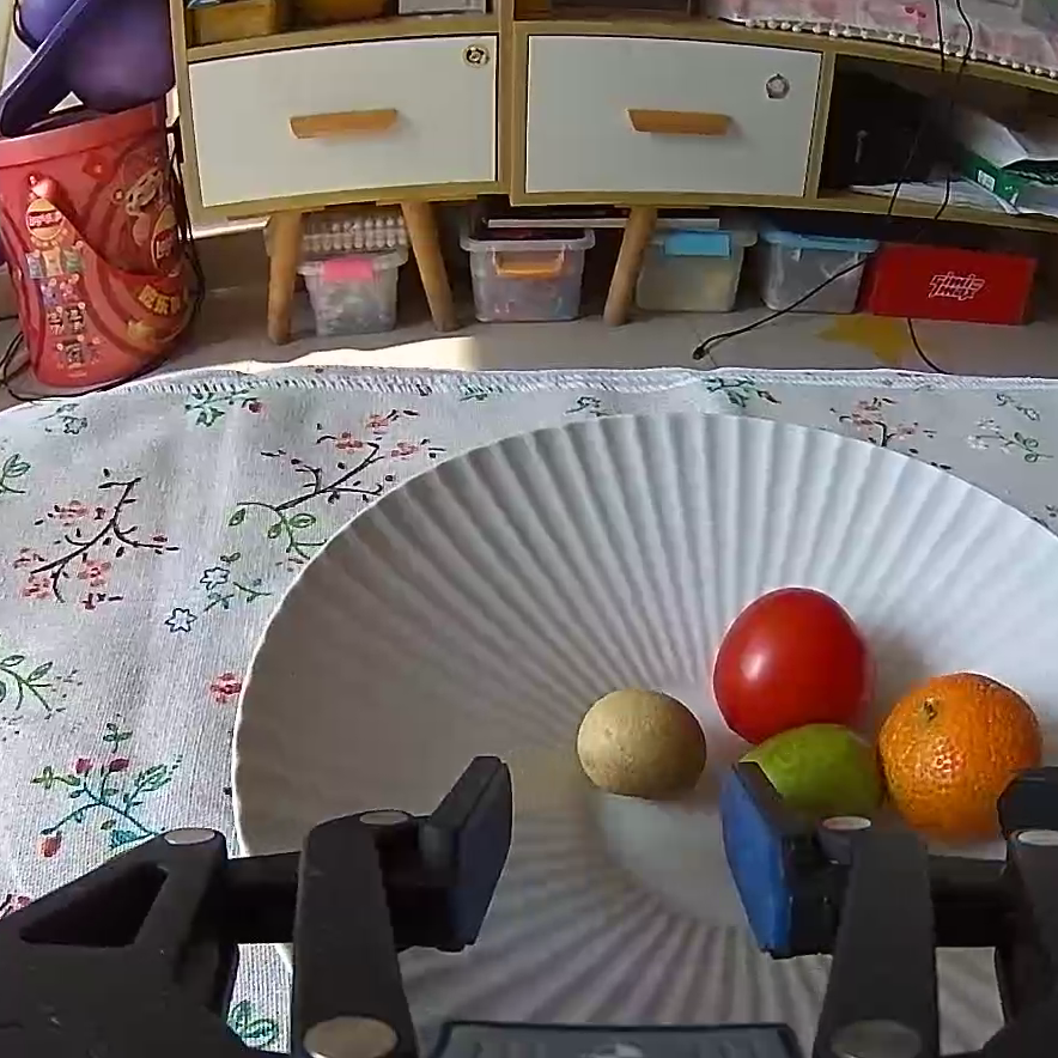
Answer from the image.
On a centred gripper, which side is a bumper pad against the red tomato at <788, 663> least needed, left or right? Return JSON.
Answer: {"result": "left"}
So that the arms' paths don't cross, which object should the left-hand arm in the image handle, the orange at <961, 753> or the red tomato at <788, 663>? Return JSON.
Answer: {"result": "the red tomato"}
